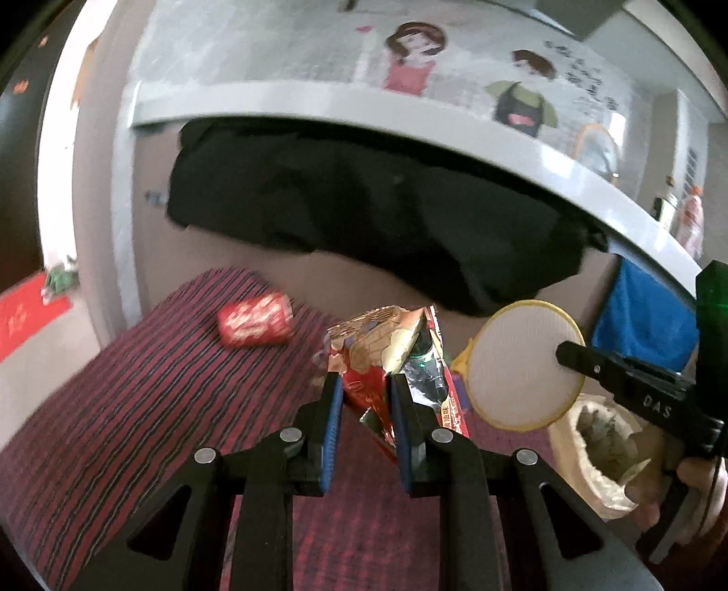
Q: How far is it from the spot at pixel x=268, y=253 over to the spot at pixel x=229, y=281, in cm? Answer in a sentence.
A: The segment joining the spot at pixel x=268, y=253 and the spot at pixel x=229, y=281 has a length of 7.6 cm.
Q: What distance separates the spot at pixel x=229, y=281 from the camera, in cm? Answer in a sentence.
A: The camera is separated from the spot at pixel x=229, y=281 by 39.7 cm.
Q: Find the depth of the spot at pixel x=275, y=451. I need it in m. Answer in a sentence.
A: The camera sees the spot at pixel x=275, y=451 at a depth of 0.064 m.
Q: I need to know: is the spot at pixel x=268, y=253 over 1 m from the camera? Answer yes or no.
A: No
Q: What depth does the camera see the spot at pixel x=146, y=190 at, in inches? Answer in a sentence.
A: In camera coordinates, the spot at pixel x=146, y=190 has a depth of 17.4 in.
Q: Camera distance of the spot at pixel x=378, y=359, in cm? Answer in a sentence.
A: The camera is separated from the spot at pixel x=378, y=359 by 10.9 cm.
